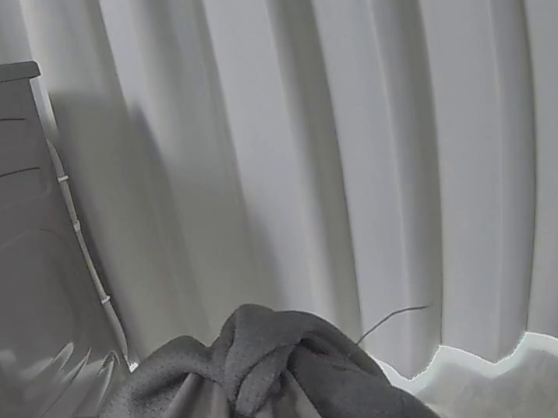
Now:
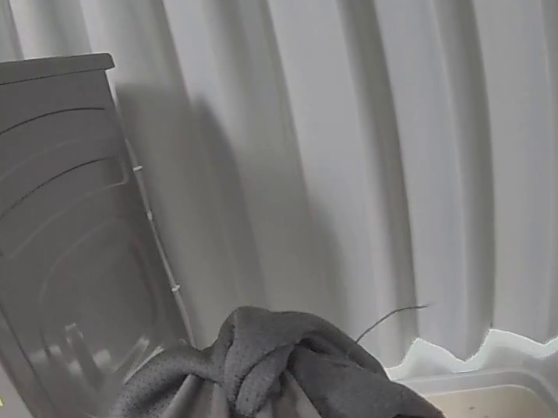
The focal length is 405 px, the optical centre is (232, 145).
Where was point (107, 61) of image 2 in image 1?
[33, 70]
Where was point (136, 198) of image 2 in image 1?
[61, 209]
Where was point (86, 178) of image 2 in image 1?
[0, 191]
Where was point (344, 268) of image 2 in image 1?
[283, 281]
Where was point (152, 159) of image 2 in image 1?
[86, 168]
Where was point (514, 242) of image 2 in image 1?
[461, 258]
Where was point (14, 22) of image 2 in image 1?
out of view
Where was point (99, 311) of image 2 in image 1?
[12, 324]
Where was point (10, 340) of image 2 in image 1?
out of view
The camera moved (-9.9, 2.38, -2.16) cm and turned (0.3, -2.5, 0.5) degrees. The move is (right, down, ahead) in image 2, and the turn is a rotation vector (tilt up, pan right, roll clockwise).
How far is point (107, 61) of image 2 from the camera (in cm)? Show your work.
Same point in image 1: (33, 70)
Lens distortion: too large to triangulate
Depth by eye: about 69.4 cm
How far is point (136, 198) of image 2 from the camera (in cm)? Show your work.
Same point in image 1: (61, 209)
Lens distortion: too large to triangulate
Depth by eye: about 70.5 cm
